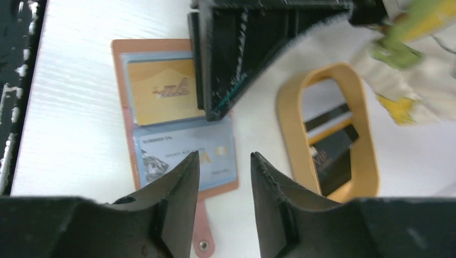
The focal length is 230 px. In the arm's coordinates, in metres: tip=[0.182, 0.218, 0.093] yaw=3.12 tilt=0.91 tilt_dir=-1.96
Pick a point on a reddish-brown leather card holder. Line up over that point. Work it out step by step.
Reddish-brown leather card holder: at (182, 121)
Where the gripper would land: (189, 142)
Offset right in the image ≈ -0.006 m
Offset up in the image ≈ 0.021 m
Image right, in the arm's axes = (cos(yaw), sin(yaw)) = (cos(3.12), sin(3.12)) = (-1.000, 0.022)
Image up, in the arm's axes = (-sin(yaw), cos(yaw)) = (-0.022, -1.000)
Move = offset right × image right + offset up × image up = -0.006 × (-1.000, 0.022) + 0.021 × (-0.022, -1.000) = (0.006, -0.021) m
Target = tip + move = (0.182, 0.218) + (0.006, -0.021) = (0.188, 0.197) m
Length of the move = √(0.006² + (-0.021)²) = 0.022 m
Lined up already (within 0.02 m)? 0.022 ≥ 0.02, so no
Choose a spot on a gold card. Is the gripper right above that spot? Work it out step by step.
Gold card: at (162, 91)
Where the gripper would land: (189, 142)
Offset right in the image ≈ -0.025 m
Offset up in the image ≈ 0.047 m
Image right, in the arm's axes = (cos(yaw), sin(yaw)) = (cos(3.12), sin(3.12)) = (-1.000, 0.022)
Image up, in the arm's axes = (-sin(yaw), cos(yaw)) = (-0.022, -1.000)
Move = offset right × image right + offset up × image up = -0.025 × (-1.000, 0.022) + 0.047 × (-0.022, -1.000) = (0.024, -0.048) m
Target = tip + move = (0.182, 0.218) + (0.024, -0.048) = (0.206, 0.170) m
Length of the move = √(0.024² + (-0.048)²) = 0.054 m
Lined up (within 0.02 m)? 0.054 ≥ 0.02, so no
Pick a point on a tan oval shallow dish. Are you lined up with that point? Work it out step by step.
Tan oval shallow dish: at (291, 135)
Where the gripper would land: (189, 142)
Offset right in the image ≈ 0.111 m
Offset up in the image ≈ 0.005 m
Image right, in the arm's axes = (cos(yaw), sin(yaw)) = (cos(3.12), sin(3.12)) = (-1.000, 0.022)
Image up, in the arm's axes = (-sin(yaw), cos(yaw)) = (-0.022, -1.000)
Move = offset right × image right + offset up × image up = 0.111 × (-1.000, 0.022) + 0.005 × (-0.022, -1.000) = (-0.111, -0.003) m
Target = tip + move = (0.182, 0.218) + (-0.111, -0.003) = (0.071, 0.215) m
Length of the move = √((-0.111)² + (-0.003)²) = 0.111 m
Lined up (within 0.02 m)? 0.111 ≥ 0.02, so no
